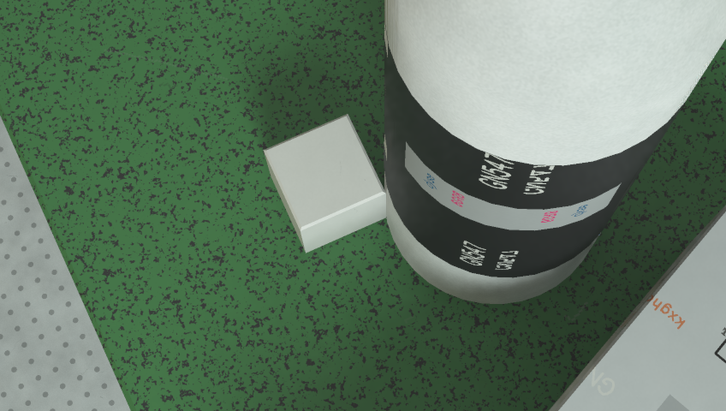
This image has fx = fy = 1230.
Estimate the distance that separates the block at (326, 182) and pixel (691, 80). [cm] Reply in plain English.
roughly 17.0 centimetres

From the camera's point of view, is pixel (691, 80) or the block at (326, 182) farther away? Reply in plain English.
The block at (326, 182) is further.

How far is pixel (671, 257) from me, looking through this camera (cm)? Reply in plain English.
Depth: 42.3 centimetres.

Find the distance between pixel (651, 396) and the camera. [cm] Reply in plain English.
It's about 34.1 centimetres away.

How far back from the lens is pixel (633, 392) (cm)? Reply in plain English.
The depth is 34.1 centimetres.

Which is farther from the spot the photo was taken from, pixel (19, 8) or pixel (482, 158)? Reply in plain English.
Looks like pixel (19, 8).

